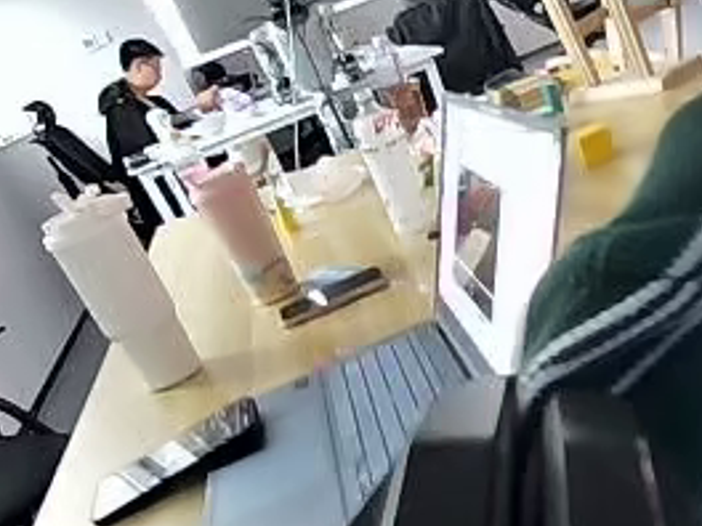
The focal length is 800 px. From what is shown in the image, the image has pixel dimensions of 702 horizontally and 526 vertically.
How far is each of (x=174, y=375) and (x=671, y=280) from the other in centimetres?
86.9

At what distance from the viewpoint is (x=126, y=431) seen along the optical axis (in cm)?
85.4

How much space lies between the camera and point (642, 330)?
0.10 m

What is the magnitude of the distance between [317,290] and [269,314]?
0.06 metres

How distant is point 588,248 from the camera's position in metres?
0.10

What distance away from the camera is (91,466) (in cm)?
81.2

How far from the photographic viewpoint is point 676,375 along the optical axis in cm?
9.9

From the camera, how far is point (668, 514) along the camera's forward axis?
0.209ft

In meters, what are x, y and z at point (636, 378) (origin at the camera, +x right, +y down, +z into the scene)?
(0.036, 0.015, 0.098)

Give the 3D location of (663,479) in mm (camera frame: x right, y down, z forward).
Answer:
(28, 20, 68)

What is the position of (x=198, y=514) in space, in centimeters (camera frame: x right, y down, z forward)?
(-11.2, 18.9, 62.4)

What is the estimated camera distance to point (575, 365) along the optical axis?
0.309 ft

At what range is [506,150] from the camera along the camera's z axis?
59.8 centimetres

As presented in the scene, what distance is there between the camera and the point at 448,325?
0.74 metres
